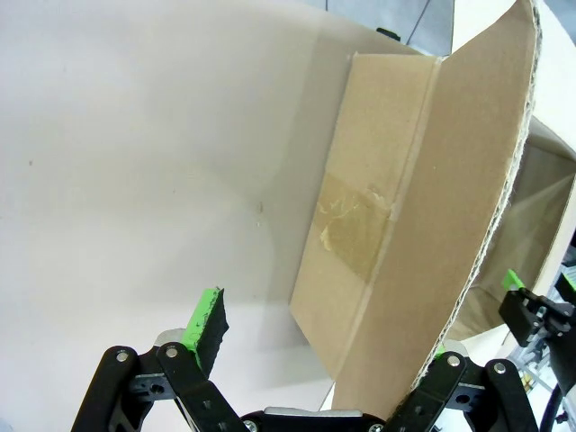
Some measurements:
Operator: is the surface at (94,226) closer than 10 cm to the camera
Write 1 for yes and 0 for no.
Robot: 0
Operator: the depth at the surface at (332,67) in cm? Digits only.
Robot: 24.4
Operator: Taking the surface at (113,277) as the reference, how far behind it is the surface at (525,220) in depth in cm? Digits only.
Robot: 14.4
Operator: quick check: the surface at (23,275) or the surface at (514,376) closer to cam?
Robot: surface at (514,376)
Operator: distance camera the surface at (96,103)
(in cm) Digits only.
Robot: 19.1
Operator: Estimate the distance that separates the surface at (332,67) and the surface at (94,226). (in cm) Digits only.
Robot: 22.8
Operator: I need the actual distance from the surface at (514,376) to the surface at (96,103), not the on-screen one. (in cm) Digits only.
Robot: 26.9
